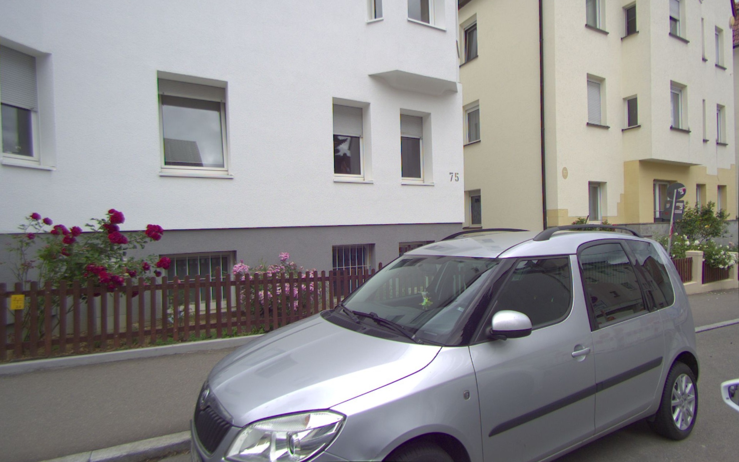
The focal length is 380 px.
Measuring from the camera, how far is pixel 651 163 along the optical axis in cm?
1391

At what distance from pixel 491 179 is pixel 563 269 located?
40.8ft

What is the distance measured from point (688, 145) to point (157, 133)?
58.5ft

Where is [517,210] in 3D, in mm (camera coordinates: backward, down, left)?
(-13286, -781, -5073)

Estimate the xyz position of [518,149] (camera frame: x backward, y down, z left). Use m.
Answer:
(-13.21, -2.82, -5.09)

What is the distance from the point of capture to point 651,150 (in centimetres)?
1315

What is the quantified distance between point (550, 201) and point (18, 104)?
41.7ft

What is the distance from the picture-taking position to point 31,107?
548 centimetres

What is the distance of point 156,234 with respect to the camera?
4801 mm

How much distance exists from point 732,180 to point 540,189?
15.9 meters

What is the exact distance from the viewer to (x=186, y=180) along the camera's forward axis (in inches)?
246

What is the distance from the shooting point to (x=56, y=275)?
4.25 meters

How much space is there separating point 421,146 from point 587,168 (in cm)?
723

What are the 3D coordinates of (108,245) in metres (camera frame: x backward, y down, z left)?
(-4.77, 0.13, 3.31)

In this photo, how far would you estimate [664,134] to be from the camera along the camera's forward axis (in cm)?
1347

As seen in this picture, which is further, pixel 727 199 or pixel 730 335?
pixel 727 199

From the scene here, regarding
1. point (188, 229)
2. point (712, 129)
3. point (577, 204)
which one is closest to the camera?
point (188, 229)

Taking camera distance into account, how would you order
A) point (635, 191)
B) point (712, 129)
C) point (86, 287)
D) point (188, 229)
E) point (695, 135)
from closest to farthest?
point (86, 287), point (188, 229), point (635, 191), point (695, 135), point (712, 129)

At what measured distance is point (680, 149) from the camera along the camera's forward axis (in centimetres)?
1421

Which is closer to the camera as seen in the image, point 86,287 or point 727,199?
point 86,287

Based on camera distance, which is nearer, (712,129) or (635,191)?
(635,191)

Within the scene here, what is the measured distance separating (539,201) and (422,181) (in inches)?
232

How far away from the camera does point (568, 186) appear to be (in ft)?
40.6
